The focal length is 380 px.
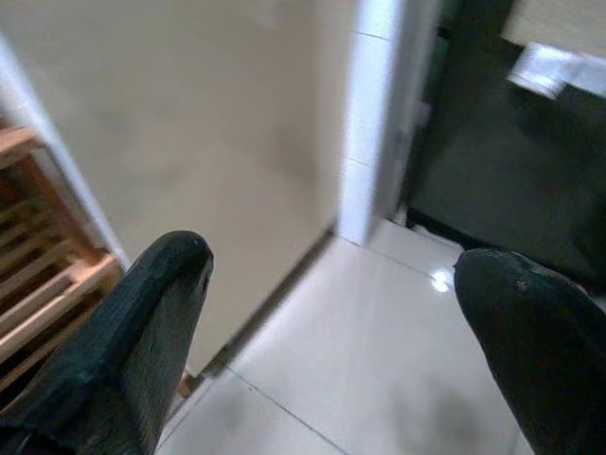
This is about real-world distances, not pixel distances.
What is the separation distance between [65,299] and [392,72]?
0.644m

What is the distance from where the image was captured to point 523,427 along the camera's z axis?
0.255 feet

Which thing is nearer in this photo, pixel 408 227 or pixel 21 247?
pixel 21 247

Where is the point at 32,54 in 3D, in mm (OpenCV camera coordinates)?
(-199, -124, 282)

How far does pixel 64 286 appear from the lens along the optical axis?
18.68 inches

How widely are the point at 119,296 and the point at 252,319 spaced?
0.833 metres

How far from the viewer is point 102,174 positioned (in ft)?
1.228

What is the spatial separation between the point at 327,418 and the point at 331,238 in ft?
1.423

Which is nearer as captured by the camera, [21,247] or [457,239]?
[21,247]

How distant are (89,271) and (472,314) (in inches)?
19.08

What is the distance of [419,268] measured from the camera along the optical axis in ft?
3.086

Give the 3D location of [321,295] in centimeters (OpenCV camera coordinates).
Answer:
(4.3, 17.0, 90.7)

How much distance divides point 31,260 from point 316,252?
2.060 ft

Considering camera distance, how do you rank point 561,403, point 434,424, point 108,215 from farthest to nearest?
1. point 434,424
2. point 108,215
3. point 561,403

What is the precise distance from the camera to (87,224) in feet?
1.416

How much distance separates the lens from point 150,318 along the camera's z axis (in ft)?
0.211

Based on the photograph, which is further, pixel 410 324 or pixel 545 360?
pixel 410 324

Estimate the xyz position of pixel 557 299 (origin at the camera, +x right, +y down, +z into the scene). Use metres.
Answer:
(0.045, 0.014, 0.068)

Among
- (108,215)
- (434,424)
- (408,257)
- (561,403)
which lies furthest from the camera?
(408,257)

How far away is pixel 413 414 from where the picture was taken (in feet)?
2.514

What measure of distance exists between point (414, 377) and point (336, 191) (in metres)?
0.428

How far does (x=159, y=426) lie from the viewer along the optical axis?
7.7cm

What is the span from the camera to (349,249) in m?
0.988
